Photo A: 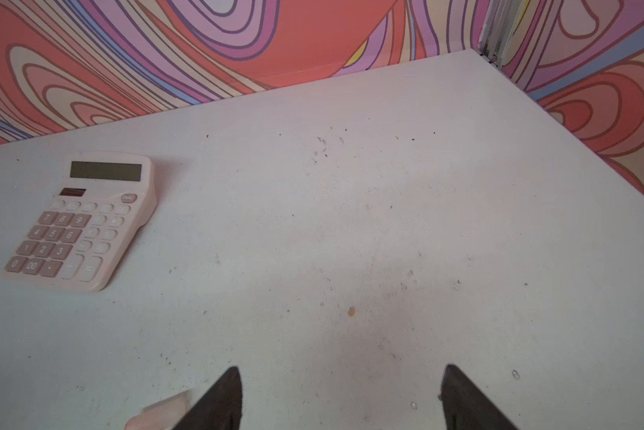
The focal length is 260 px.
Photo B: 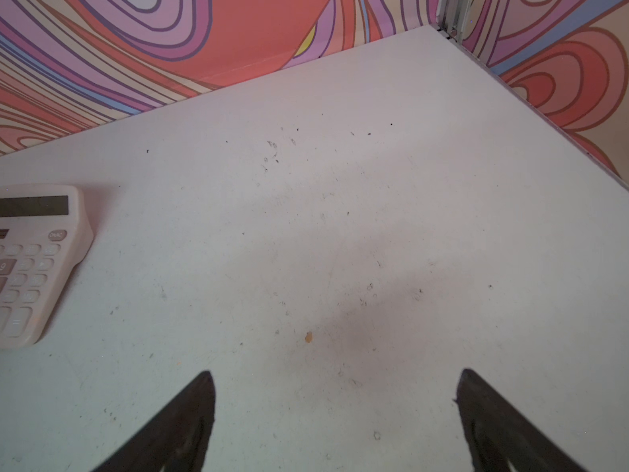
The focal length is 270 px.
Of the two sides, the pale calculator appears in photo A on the left.
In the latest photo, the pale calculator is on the left.
